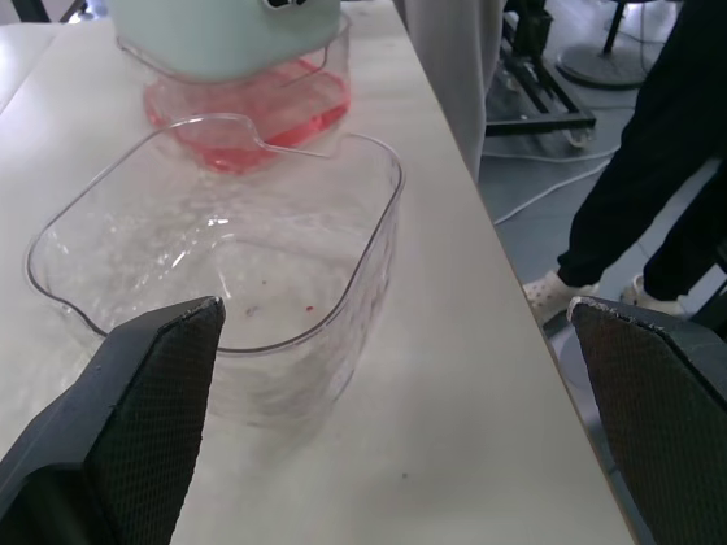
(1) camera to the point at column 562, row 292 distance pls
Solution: It's 45.6 inches away.
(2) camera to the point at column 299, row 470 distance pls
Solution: It's 8.9 inches away.
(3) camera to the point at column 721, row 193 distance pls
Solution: It's 37.4 inches away.
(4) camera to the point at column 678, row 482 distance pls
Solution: It's 2.8 inches away.
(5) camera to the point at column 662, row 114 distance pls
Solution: It's 33.7 inches away.
